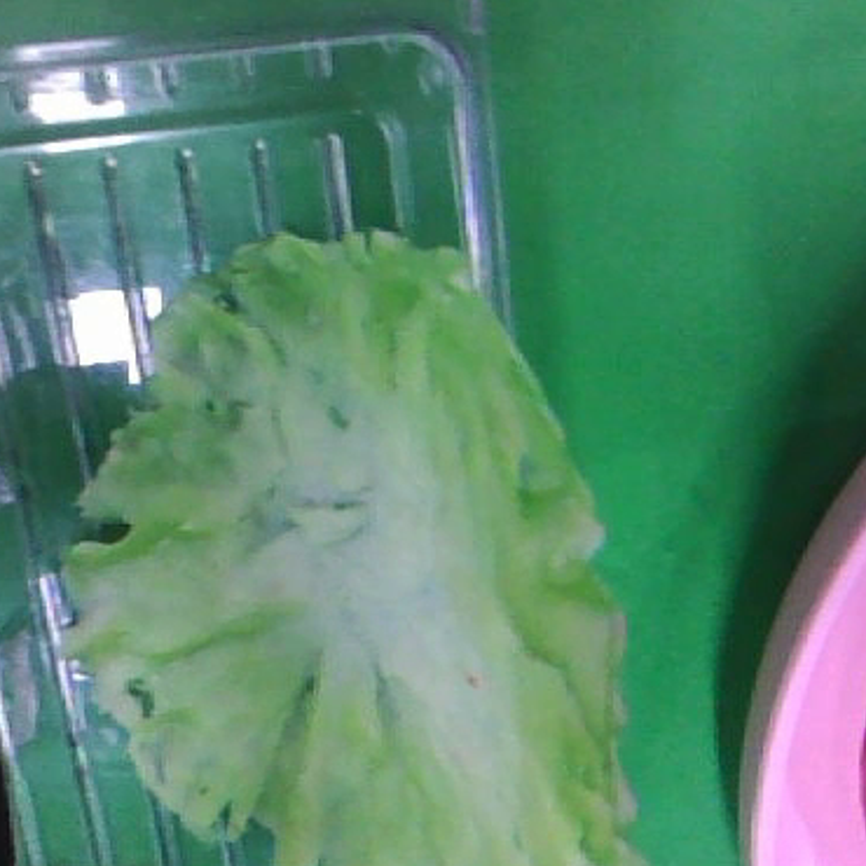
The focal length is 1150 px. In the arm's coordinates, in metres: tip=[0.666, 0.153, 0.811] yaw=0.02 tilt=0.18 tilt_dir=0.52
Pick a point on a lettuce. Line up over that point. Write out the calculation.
Lettuce: pixel (349, 628)
Going straight down, the gripper lands at: (407, 612)
Offset right in the image ≈ -0.008 m
Offset up in the image ≈ -0.007 m
Image right, in the arm's axes = (cos(yaw), sin(yaw)) = (cos(0.02), sin(0.02)) = (1.000, 0.020)
Image up, in the arm's axes = (-sin(yaw), cos(yaw)) = (-0.020, 1.000)
Move = offset right · image right + offset up · image up = -0.008 · (1.000, 0.020) + (-0.007) · (-0.020, 1.000) = (-0.008, -0.007) m
Target = tip + move = (0.666, 0.153) + (-0.008, -0.007) = (0.658, 0.146) m
Length of the move = √((-0.008)² + (-0.007)²) = 0.011 m
Lined up before moving (within 0.02 m)? 0.011 < 0.02, so yes
